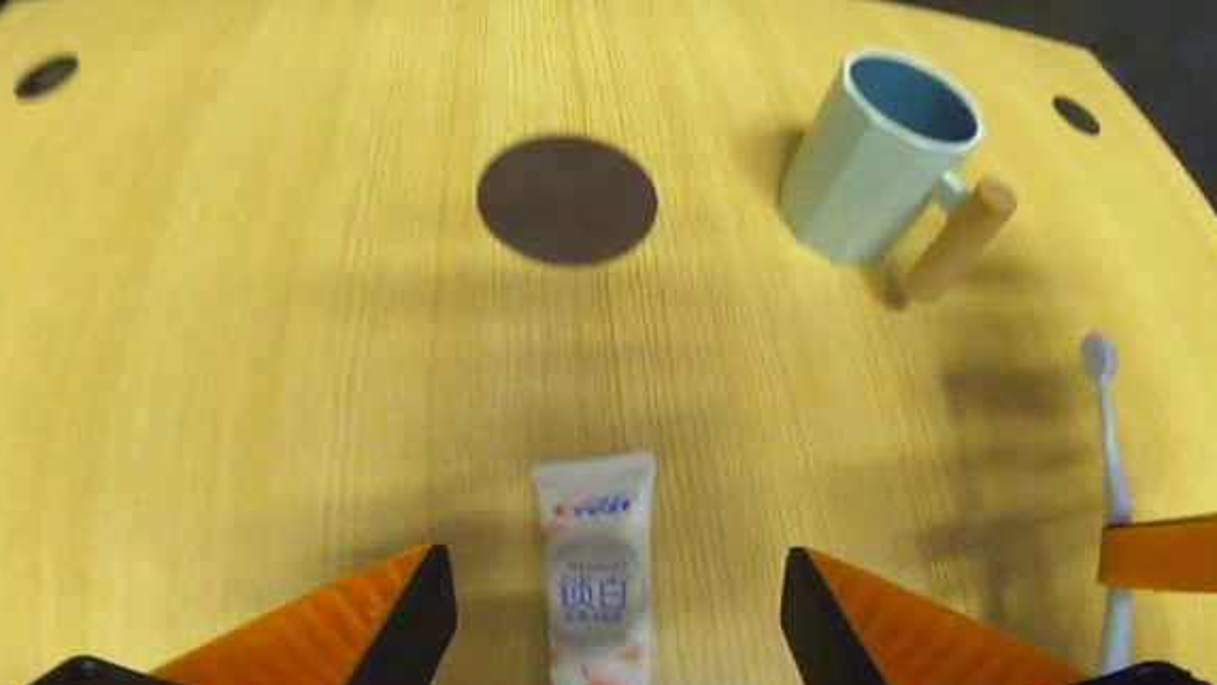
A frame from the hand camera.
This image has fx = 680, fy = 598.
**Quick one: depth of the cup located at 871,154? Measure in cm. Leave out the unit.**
27.0

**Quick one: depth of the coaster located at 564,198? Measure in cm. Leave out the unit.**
32.2

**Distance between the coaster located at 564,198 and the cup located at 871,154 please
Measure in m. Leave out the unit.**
0.143

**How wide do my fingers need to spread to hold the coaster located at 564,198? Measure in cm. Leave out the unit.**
8.7

